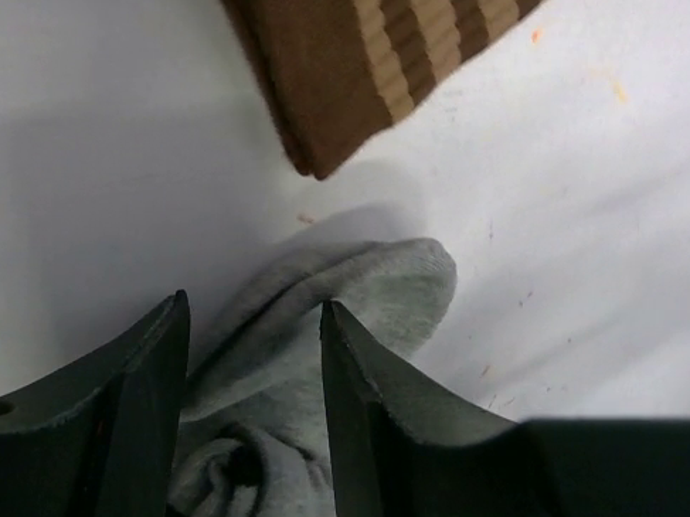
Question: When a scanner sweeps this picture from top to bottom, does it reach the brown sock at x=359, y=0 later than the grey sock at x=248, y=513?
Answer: no

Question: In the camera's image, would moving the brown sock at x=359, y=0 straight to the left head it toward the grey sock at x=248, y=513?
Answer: yes

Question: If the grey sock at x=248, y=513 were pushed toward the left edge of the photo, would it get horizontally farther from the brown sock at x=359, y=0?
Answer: yes

